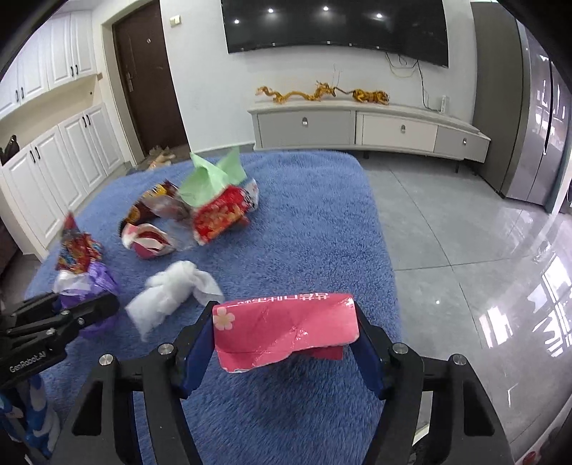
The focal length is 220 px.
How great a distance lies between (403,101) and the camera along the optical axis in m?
1.17

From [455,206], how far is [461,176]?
0.54 meters

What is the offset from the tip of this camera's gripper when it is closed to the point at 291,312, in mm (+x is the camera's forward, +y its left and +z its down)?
(-32, -3, -8)

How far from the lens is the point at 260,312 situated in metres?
0.10

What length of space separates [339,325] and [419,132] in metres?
1.56

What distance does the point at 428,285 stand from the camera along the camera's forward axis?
26.20 inches

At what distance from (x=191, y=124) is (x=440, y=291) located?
188.1 centimetres

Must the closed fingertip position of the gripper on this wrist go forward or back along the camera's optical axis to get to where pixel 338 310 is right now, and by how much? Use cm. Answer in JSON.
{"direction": "back", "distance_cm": 3.5}

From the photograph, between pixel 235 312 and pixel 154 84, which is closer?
pixel 235 312

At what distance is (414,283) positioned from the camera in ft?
2.23

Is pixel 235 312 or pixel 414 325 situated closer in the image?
pixel 235 312

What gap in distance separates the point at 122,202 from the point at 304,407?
42.2cm

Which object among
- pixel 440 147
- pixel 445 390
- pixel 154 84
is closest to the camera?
pixel 445 390

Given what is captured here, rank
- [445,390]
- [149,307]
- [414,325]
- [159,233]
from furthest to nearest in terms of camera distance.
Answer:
[414,325], [159,233], [149,307], [445,390]

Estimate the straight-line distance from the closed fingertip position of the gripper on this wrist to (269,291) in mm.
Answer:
40

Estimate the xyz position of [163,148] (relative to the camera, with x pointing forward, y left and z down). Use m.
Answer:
(2.072, 1.378, -1.167)

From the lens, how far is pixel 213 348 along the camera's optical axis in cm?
9.4

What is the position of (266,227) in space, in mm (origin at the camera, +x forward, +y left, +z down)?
(219, 16, -22)

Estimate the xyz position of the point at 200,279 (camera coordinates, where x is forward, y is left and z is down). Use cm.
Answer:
(16.0, 6.4, 2.3)

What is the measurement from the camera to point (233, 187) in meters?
0.20

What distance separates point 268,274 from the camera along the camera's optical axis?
0.587 ft

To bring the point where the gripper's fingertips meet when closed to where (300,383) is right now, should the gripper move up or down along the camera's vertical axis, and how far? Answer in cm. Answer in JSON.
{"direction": "down", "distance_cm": 4.6}

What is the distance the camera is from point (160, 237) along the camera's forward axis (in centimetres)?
20.8

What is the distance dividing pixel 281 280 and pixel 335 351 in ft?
0.28

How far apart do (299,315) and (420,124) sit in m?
1.56

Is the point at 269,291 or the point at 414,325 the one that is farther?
the point at 414,325

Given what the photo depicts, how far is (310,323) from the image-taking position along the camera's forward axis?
0.09m
